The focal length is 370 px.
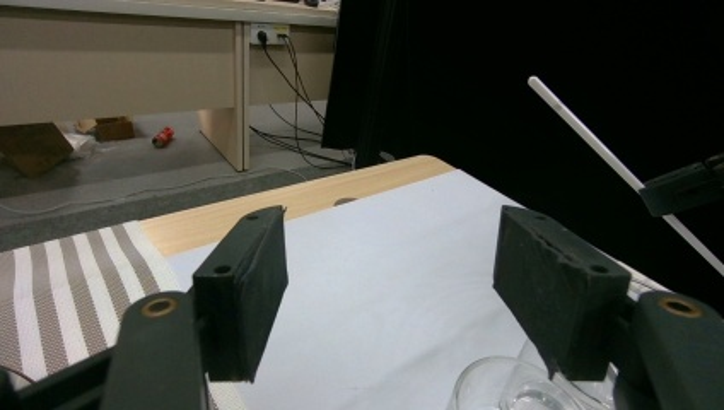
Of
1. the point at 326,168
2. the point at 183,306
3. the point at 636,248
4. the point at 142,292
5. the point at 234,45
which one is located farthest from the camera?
the point at 326,168

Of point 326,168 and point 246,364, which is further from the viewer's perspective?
point 326,168

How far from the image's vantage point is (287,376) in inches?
10.43

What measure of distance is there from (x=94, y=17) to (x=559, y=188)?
1.583m

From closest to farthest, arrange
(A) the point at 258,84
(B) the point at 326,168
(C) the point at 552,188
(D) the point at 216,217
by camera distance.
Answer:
(D) the point at 216,217 → (C) the point at 552,188 → (A) the point at 258,84 → (B) the point at 326,168

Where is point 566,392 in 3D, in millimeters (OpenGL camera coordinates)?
(109, -99, -196)

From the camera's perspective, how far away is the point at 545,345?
0.080 m

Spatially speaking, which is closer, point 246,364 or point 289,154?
point 246,364

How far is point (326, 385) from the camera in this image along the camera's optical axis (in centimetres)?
26.5

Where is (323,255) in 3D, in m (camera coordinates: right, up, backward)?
(-0.038, -0.051, -0.381)

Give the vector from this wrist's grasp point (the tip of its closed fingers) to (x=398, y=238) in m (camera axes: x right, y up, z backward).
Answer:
(0.034, -0.030, -0.311)

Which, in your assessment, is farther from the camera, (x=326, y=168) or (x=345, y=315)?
(x=326, y=168)

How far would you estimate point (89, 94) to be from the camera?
1291 mm

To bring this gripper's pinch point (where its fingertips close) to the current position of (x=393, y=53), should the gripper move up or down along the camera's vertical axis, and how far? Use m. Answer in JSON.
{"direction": "up", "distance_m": 0.605}

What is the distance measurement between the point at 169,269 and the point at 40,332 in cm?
9.6

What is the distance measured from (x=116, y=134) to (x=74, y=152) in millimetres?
252

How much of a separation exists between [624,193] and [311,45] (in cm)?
133.6

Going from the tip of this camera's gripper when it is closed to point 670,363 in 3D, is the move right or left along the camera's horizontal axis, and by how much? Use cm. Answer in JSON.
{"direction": "right", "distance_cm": 3.4}

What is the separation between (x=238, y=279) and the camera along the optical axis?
6.9 centimetres

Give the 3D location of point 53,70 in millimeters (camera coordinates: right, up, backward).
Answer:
(-998, 438, -1194)

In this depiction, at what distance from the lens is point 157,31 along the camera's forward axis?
4.278 feet

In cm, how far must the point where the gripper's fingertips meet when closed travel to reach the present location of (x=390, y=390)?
20.1

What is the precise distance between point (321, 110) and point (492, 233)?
1.585 meters

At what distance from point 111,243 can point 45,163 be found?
1.624 metres

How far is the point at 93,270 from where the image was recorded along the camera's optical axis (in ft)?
1.053

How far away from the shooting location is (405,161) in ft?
2.146

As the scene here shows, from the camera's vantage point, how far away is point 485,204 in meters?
0.526
